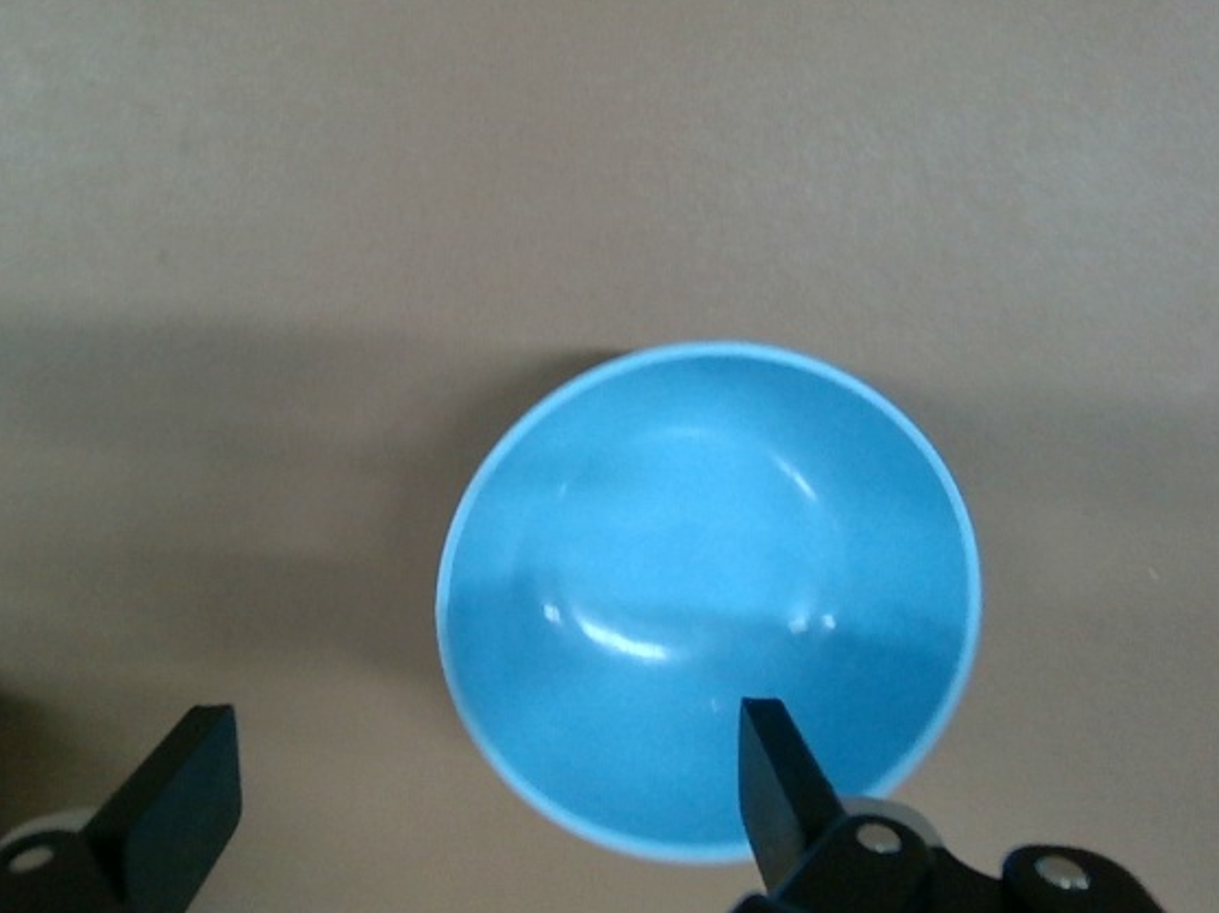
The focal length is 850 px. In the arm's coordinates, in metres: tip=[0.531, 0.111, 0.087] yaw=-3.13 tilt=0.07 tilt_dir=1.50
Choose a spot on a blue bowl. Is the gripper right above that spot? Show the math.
Blue bowl: at (715, 588)
Going straight down, the gripper lands at: (512, 570)
Error right in the image ≈ 0.060 m
Error up in the image ≈ -0.011 m
Image right, in the arm's axes = (cos(yaw), sin(yaw)) = (cos(-3.13), sin(-3.13)) = (-1.000, -0.012)
Image up, in the arm's axes = (-sin(yaw), cos(yaw)) = (0.012, -1.000)
Move = error right × image right + error up × image up = 0.060 × (-1.000, -0.012) + (-0.011) × (0.012, -1.000) = (-0.060, 0.010) m
Target = tip + move = (0.531, 0.111) + (-0.060, 0.010) = (0.471, 0.121) m
Length of the move = √((-0.060)² + 0.010²) = 0.061 m
Lined up (within 0.02 m)? 0.061 ≥ 0.02, so no
